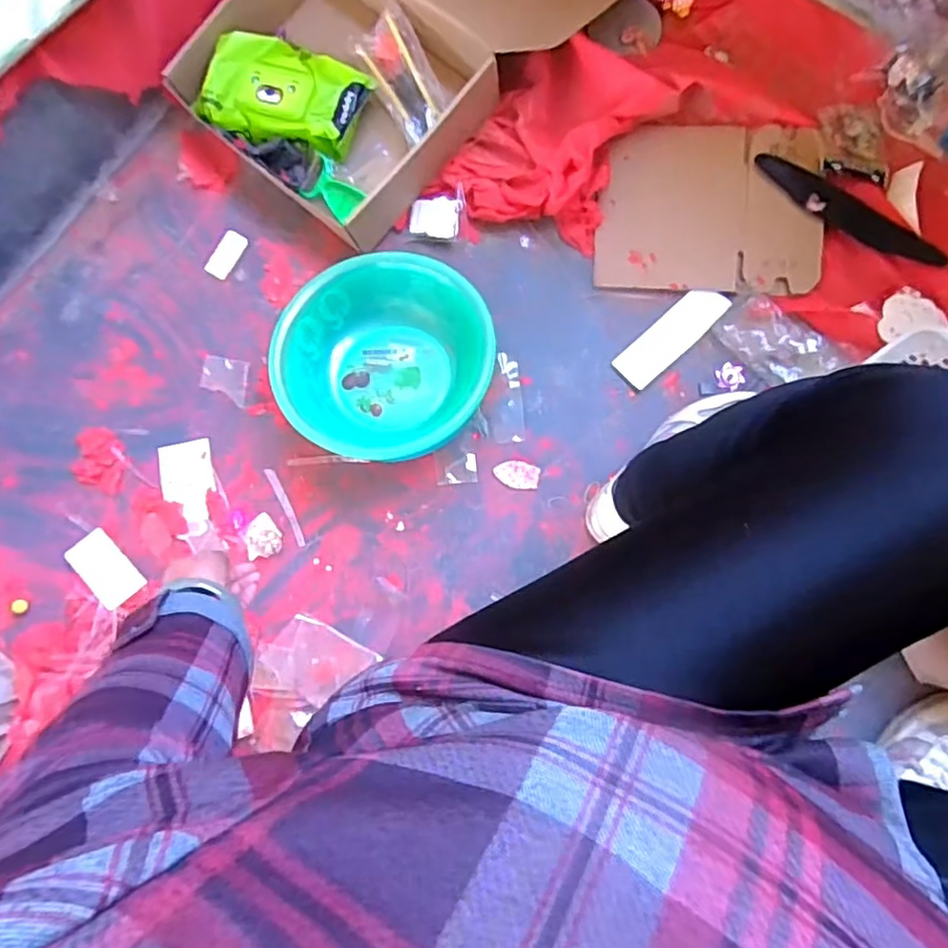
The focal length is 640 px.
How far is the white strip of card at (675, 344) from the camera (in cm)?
76.9
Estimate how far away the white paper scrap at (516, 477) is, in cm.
77.3
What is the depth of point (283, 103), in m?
0.791
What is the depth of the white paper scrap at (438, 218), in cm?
81.4
